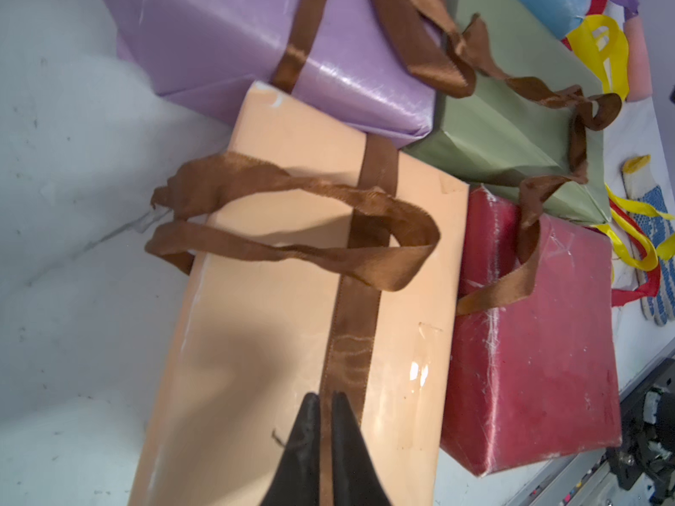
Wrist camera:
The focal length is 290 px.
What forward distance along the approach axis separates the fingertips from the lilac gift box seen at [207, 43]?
about 70 mm
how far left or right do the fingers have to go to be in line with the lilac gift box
47 mm to the left
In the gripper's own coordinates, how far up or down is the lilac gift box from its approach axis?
103 mm up
